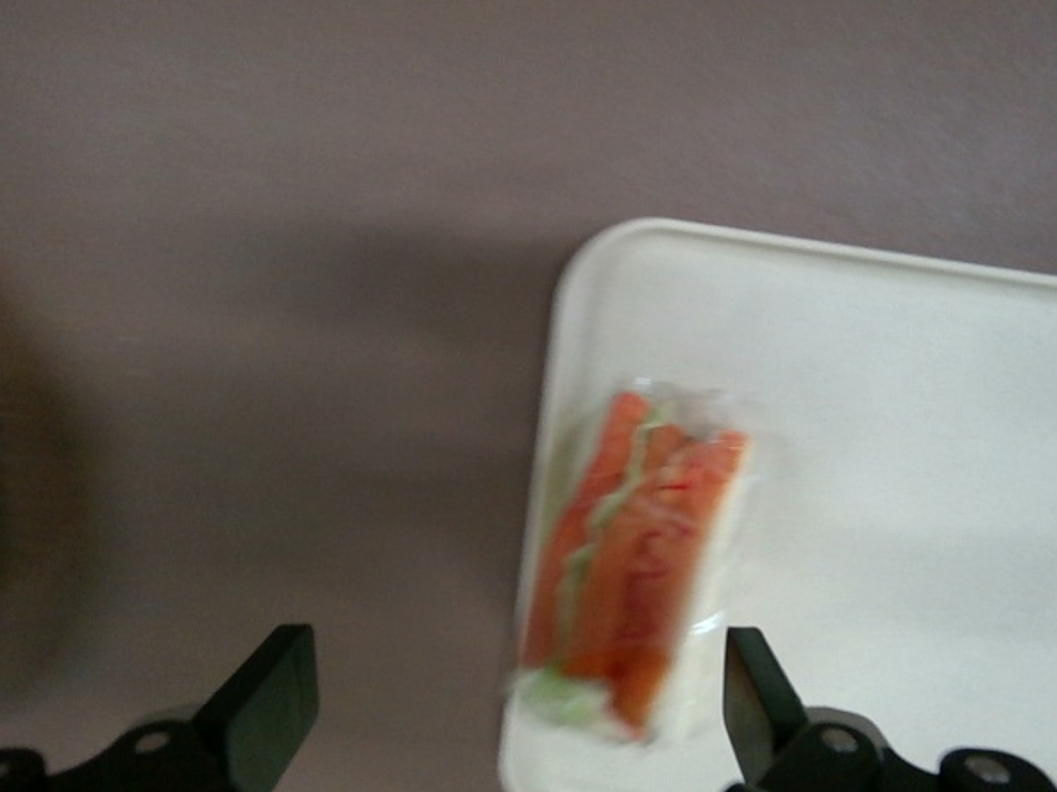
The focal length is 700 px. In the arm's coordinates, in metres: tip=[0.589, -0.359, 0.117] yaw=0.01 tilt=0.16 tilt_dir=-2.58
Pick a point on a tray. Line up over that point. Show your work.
Tray: at (939, 574)
Where the gripper would land: (574, 499)
Error right in the image ≈ 0.139 m
Error up in the image ≈ -0.038 m
Image right, in the arm's axes = (cos(yaw), sin(yaw)) = (cos(0.01), sin(0.01)) = (1.000, 0.010)
Image up, in the arm's axes = (-sin(yaw), cos(yaw)) = (-0.010, 1.000)
Move = error right × image right + error up × image up = 0.139 × (1.000, 0.010) + (-0.038) × (-0.010, 1.000) = (0.139, -0.037) m
New position = tip + move = (0.589, -0.359) + (0.139, -0.037) = (0.728, -0.396) m
Distance to move = √(0.139² + (-0.037)²) = 0.144 m
Lined up before the move (within 0.02 m)? 0.144 ≥ 0.02, so no
